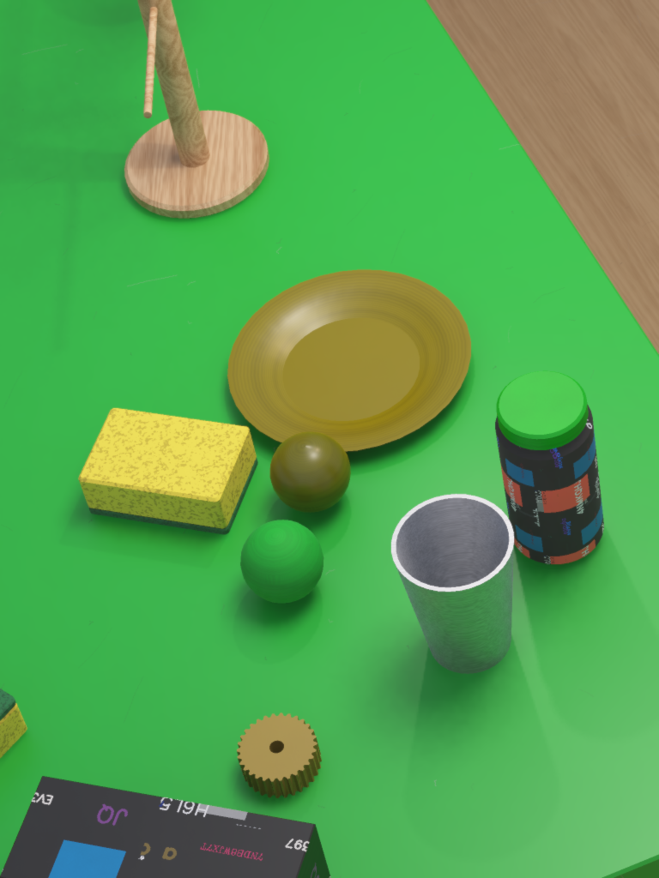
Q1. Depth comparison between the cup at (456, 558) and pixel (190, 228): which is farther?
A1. pixel (190, 228)

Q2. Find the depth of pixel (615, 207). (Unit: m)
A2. 2.76

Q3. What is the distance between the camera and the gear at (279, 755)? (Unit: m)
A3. 1.58

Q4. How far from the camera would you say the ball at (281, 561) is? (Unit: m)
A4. 1.64

